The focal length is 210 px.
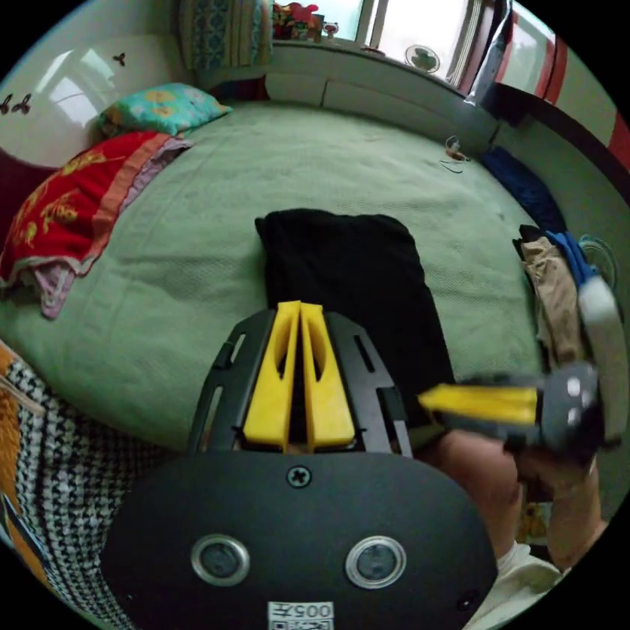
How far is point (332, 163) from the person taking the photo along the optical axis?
58.1cm

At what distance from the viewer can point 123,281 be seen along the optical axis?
1.006 ft

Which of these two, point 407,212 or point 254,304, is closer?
point 254,304

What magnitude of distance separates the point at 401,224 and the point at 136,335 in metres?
0.578

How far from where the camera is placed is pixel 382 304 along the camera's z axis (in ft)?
1.145

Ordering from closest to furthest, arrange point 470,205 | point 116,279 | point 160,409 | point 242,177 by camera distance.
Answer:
point 160,409
point 116,279
point 242,177
point 470,205

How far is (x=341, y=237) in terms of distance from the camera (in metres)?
0.394

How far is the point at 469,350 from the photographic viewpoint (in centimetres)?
35.0

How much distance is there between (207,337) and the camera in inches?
11.78

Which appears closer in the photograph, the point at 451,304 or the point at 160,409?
the point at 160,409

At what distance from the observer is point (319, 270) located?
354mm

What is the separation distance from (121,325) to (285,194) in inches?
17.64

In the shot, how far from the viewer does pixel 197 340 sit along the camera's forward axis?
11.57 inches

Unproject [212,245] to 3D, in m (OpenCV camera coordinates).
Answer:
(-0.194, -0.134, 0.359)

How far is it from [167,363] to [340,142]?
0.981 meters

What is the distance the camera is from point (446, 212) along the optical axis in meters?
0.577

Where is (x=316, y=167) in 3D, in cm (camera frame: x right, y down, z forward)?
(0.9, -44.6, 55.1)

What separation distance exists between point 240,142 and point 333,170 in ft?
1.417

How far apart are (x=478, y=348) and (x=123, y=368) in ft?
2.139

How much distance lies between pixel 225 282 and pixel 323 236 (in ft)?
0.659

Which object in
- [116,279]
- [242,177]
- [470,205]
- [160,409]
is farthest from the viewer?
[470,205]

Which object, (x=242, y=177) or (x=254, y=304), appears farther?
(x=242, y=177)

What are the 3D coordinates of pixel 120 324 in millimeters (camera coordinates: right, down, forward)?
(-339, 16, 269)
